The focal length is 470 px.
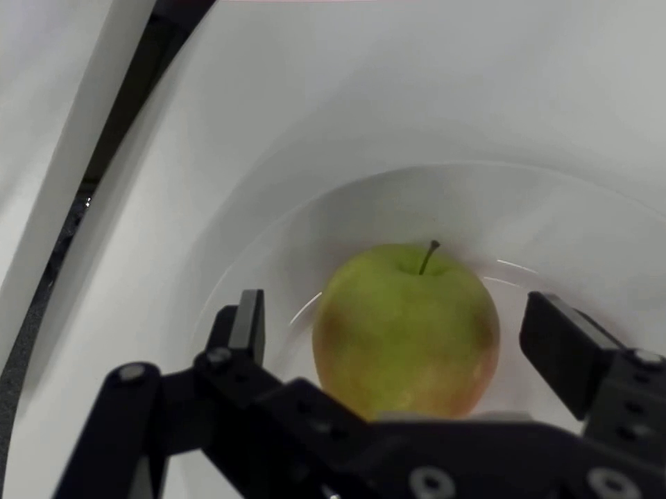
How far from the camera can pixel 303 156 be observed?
231 mm

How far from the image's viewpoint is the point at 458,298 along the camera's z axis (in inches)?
6.40

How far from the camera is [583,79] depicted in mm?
199

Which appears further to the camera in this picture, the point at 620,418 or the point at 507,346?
the point at 507,346

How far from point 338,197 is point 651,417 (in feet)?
0.45

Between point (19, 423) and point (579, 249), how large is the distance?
1.104 feet

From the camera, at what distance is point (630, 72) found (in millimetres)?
195

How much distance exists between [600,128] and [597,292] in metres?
0.07

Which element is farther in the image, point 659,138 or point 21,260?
point 21,260

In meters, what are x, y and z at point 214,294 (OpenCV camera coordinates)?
(-0.055, 0.021, 0.217)

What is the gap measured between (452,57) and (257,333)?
0.494ft

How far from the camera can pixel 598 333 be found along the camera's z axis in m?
0.14

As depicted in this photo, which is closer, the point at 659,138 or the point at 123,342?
the point at 659,138

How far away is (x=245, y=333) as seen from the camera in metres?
0.13

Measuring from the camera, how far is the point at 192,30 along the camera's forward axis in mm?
239

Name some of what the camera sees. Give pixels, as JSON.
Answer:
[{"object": "apple", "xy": [406, 333]}]

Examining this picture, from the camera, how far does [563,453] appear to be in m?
0.08

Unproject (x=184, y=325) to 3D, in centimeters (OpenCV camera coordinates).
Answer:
(-8.3, 4.2, 25.8)
